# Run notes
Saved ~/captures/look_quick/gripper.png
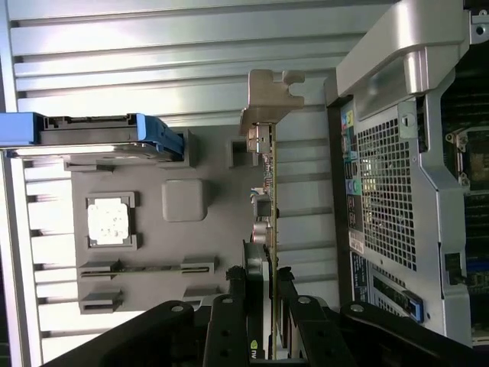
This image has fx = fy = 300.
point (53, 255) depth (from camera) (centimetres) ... 34.9
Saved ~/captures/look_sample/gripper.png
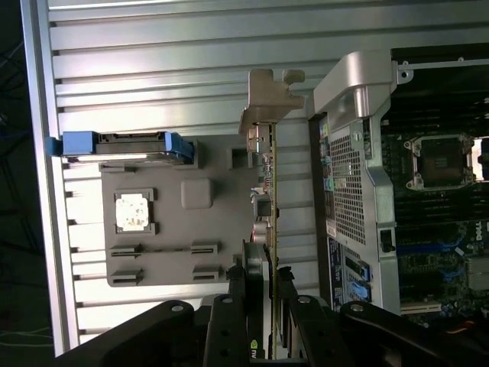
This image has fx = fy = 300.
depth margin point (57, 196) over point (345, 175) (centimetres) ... 9.7
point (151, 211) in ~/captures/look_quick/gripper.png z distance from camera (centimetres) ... 34.1
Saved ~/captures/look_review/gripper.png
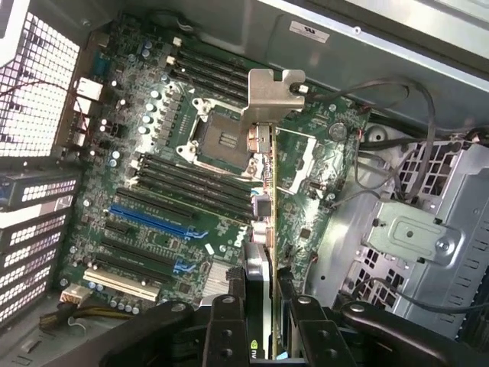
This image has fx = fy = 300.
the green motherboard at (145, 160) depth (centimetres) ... 33.4
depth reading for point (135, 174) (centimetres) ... 32.4
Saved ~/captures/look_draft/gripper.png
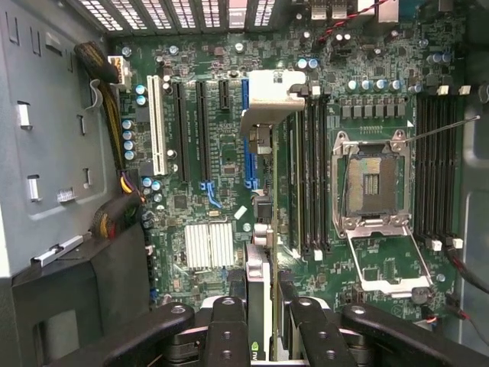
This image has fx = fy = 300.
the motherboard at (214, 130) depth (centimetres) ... 27.7
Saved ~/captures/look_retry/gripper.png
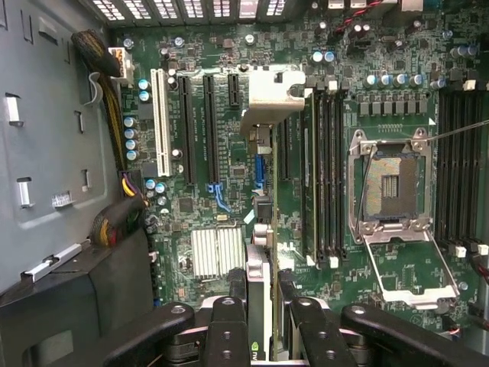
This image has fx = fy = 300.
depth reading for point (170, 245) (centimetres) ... 26.7
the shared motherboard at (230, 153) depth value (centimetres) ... 26.0
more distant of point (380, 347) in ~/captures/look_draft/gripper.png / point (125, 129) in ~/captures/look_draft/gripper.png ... point (125, 129) in ~/captures/look_draft/gripper.png
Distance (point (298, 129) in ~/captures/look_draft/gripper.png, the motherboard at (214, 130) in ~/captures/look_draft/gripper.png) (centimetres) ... 7.8
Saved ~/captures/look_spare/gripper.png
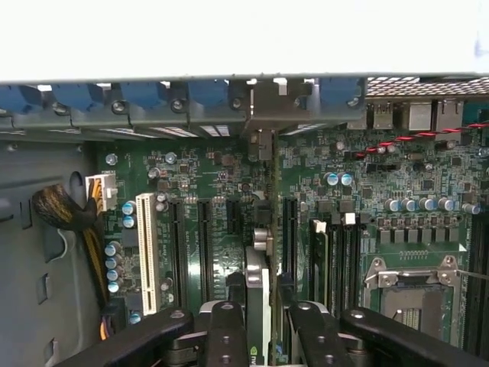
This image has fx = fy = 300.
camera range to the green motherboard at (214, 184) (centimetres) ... 21.7
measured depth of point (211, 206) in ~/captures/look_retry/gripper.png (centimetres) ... 26.5
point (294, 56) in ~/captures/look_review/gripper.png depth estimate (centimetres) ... 28.8
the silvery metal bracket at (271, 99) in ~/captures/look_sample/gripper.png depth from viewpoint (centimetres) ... 13.2
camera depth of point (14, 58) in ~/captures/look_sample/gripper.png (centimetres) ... 130.1
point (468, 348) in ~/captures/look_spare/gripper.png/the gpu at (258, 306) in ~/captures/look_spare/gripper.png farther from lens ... point (468, 348) in ~/captures/look_spare/gripper.png
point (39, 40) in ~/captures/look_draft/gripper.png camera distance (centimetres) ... 17.2
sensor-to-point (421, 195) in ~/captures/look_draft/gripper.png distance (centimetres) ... 28.9
